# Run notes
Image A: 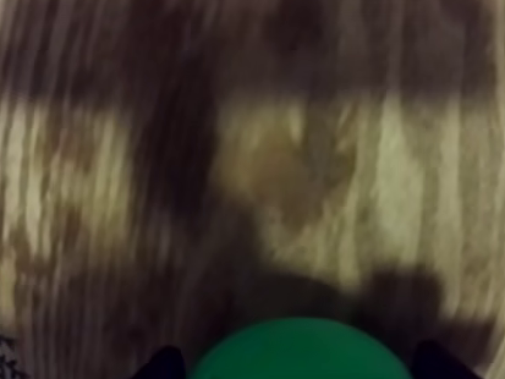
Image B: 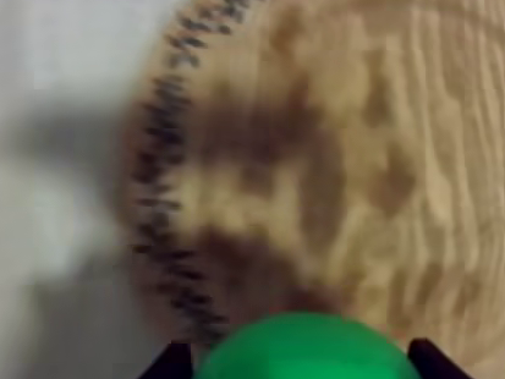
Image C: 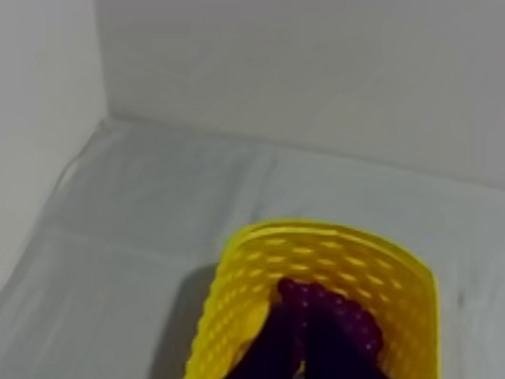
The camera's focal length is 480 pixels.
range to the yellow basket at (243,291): 17.7 in
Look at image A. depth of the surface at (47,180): 5.6 in
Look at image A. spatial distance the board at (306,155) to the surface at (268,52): 1.2 in
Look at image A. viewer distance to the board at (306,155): 5.3 in
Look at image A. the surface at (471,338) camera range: 5.5 in
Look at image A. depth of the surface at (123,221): 5.6 in
